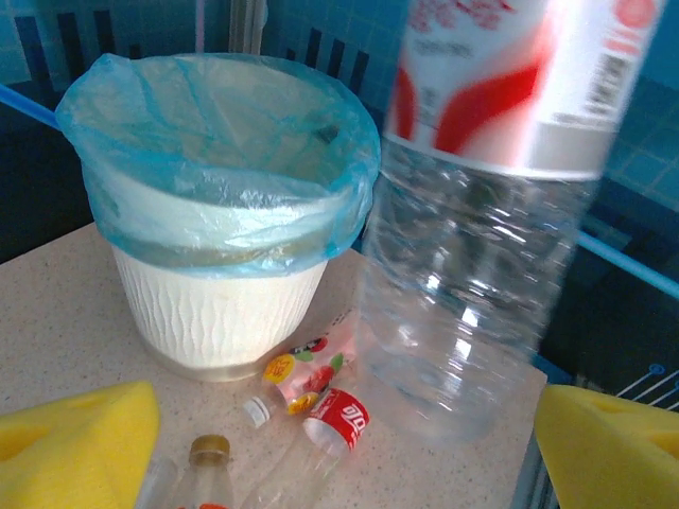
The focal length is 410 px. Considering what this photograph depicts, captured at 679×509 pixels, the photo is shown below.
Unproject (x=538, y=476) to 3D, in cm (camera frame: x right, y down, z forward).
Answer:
(26.1, 29.2, 53.6)

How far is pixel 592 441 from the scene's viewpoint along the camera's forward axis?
73mm

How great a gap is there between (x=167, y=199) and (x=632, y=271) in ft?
1.871

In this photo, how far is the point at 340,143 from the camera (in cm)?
43.6

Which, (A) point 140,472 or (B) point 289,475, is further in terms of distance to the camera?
(B) point 289,475

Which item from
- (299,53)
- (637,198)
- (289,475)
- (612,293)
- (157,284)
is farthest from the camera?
(299,53)

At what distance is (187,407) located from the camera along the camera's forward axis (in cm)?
47.9

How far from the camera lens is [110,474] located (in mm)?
77

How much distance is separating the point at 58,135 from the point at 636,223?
743mm

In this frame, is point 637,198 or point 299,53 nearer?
point 637,198

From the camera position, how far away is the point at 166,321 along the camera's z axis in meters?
0.416

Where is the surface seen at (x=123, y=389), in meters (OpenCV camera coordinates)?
(-0.044, 0.028, 0.083)

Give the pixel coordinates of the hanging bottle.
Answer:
(477,276)

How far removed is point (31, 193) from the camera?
540mm

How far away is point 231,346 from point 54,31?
408mm

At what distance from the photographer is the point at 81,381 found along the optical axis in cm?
47.1

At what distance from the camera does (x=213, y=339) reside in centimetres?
43.0

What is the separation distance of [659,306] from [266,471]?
1.773 feet

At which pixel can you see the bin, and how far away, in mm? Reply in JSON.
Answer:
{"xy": [212, 297], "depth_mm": 371}
